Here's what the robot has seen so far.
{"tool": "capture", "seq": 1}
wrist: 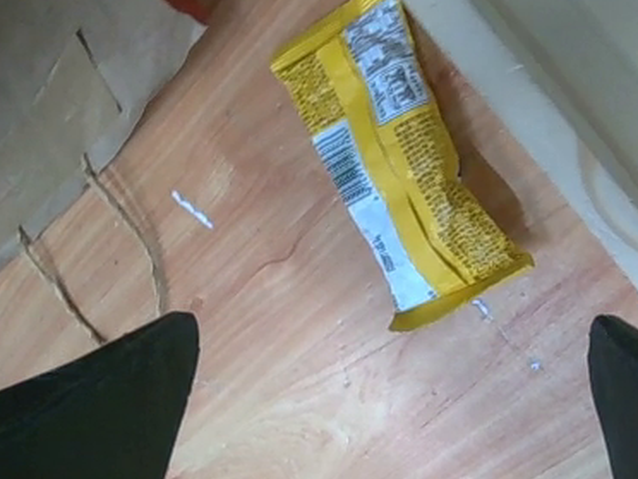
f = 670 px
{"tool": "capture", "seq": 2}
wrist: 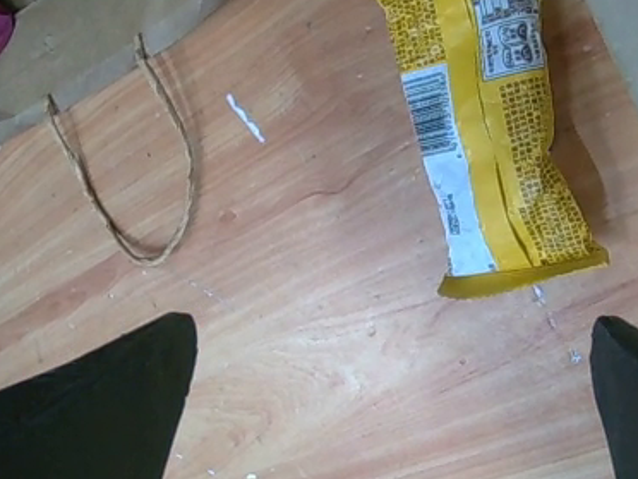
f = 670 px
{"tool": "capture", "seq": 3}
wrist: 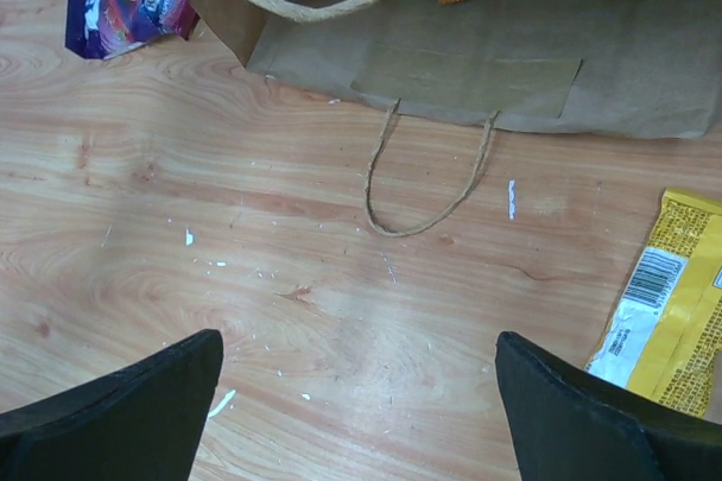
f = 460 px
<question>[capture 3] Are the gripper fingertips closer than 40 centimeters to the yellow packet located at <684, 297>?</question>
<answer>Yep</answer>
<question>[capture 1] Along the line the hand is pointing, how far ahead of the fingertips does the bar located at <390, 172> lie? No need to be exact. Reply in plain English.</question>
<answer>The fingertips would draw even with the bar located at <390, 172> after a forward move of 10 centimeters.</answer>
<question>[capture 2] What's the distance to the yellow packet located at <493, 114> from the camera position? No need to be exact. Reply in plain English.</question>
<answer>The camera's distance to the yellow packet located at <493, 114> comes out to 22 centimeters.</answer>
